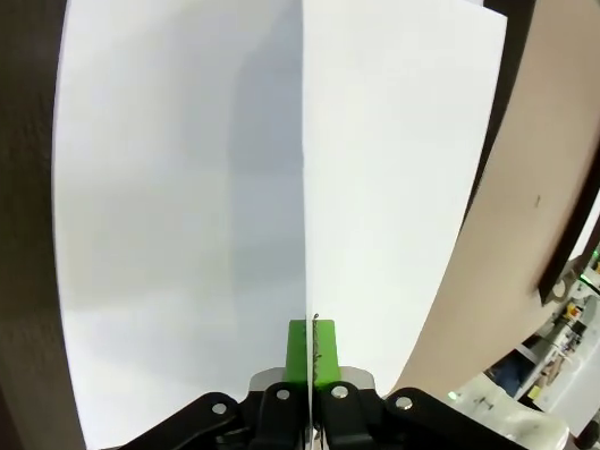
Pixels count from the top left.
Depth-wise, of the sheet seen at [406, 158] and the spot at pixel [5, 381], the nearer is the spot at pixel [5, 381].
In the comparison between the spot at pixel [109, 197] and the spot at pixel [552, 246], the closer to the camera is the spot at pixel [109, 197].
In camera coordinates, the spot at pixel [298, 415] has a depth of 9.3 centimeters.
